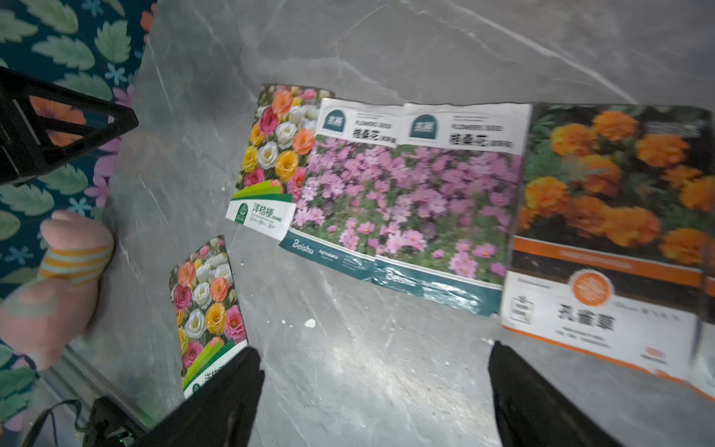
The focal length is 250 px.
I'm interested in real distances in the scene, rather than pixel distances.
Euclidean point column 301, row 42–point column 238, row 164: 174 mm
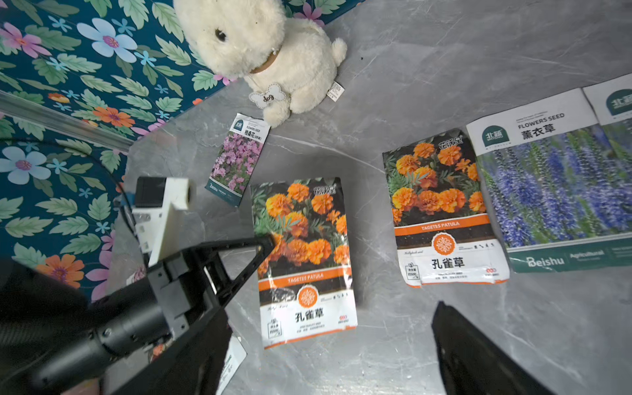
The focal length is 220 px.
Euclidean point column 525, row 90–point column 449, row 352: 310 mm
